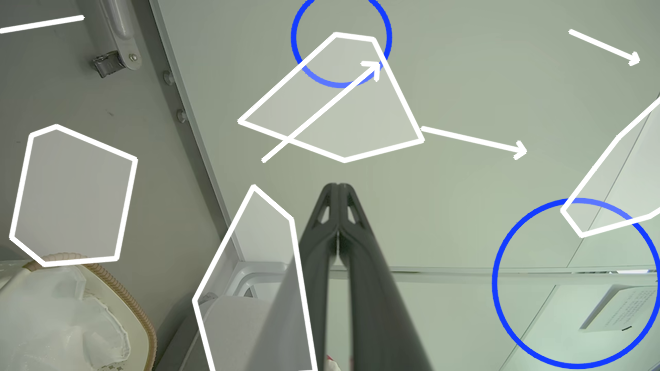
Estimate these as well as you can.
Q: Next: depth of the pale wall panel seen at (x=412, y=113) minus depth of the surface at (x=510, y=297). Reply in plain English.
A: Around -27.5 centimeters, I think.
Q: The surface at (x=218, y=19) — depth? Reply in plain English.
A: It's about 48.0 centimeters away.
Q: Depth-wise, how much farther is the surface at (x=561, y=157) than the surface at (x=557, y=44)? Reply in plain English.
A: The surface at (x=561, y=157) is 11.7 centimeters farther back.
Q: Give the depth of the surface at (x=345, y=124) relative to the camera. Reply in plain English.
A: That's 58.2 centimeters.
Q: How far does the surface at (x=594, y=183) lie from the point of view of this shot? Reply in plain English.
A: I'd estimate 57.6 centimeters.
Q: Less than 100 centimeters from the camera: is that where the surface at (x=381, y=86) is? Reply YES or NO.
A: YES
